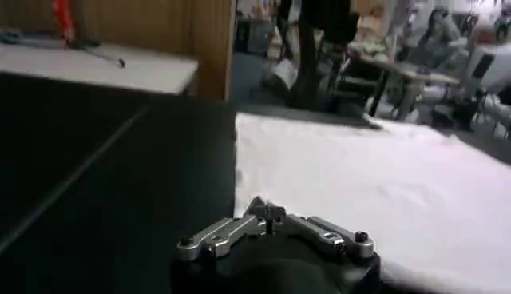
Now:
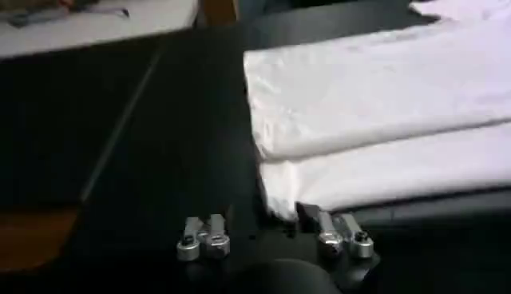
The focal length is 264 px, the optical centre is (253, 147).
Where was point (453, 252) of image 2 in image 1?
out of view
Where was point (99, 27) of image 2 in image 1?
[90, 68]
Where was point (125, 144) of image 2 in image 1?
[72, 196]
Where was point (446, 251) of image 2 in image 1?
out of view
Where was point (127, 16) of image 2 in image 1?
[122, 66]
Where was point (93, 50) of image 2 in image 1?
[76, 88]
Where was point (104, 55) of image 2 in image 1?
[86, 96]
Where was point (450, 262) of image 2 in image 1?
out of view
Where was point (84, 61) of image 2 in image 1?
[61, 95]
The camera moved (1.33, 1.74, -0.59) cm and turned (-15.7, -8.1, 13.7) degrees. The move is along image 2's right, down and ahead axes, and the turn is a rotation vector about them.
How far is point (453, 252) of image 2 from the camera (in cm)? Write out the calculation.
Same point in image 1: out of view, so can't triangulate
Depth ≈ 21.1 cm
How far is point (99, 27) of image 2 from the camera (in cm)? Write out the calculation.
Same point in image 1: (90, 68)
Lens distortion: small
Without the rotation = (90, 68) rotated by (15.7, 8.1, -13.7) degrees = (102, 31)
Disparity in y = 31 - 27 = 4 px, too small to triangulate
Depth ≈ 82.4 cm
